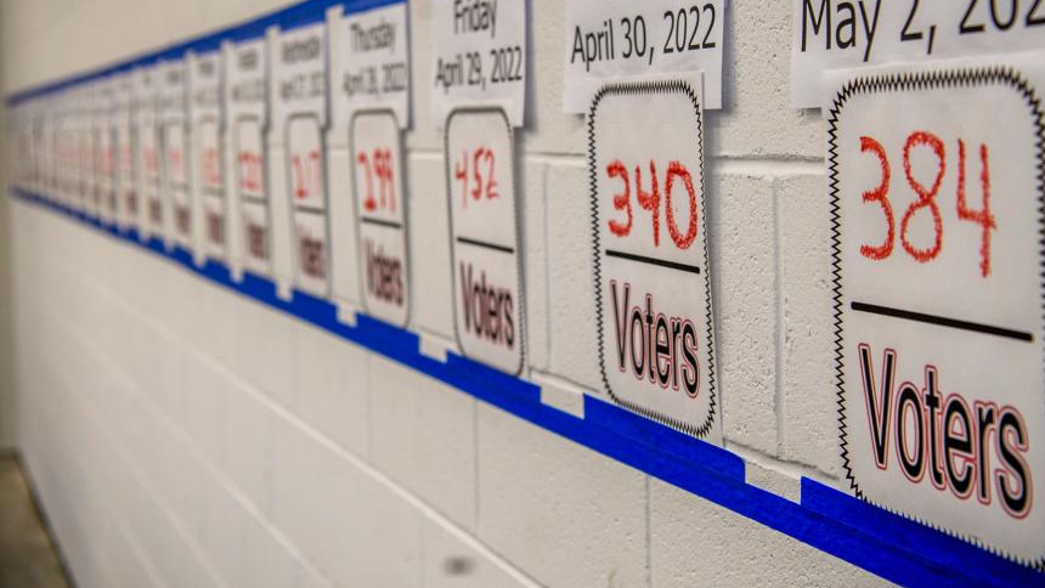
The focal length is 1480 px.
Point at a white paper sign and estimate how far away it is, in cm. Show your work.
Location: (952, 305)
Opposite edges: (922, 75), (984, 546)
Size in the image = sqrt((984 - 922)**2 + (546 - 75)**2) = 475 px
Real size ~ 25.5 cm
Depth = focal length * real size / size in the image = 1480 * 25.5 / 475 = 79.5 cm
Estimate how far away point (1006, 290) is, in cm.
76.9
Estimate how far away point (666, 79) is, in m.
0.974
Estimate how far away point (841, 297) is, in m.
0.862
